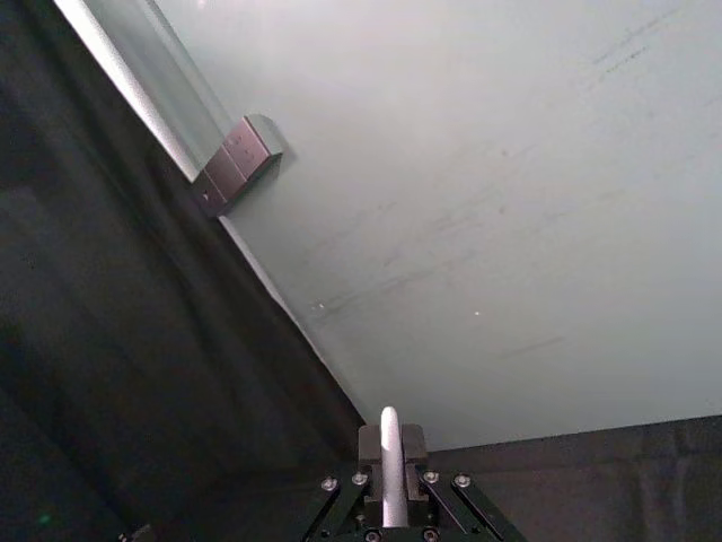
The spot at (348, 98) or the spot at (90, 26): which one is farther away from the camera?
the spot at (90, 26)
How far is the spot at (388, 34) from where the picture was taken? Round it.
approximately 63 cm
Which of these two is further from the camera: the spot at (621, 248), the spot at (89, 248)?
the spot at (89, 248)
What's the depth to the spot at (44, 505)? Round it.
approximately 74 cm
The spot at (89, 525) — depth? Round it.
approximately 77 cm
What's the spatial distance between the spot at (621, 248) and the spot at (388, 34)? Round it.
approximately 44 cm
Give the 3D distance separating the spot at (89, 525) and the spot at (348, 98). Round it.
approximately 85 cm
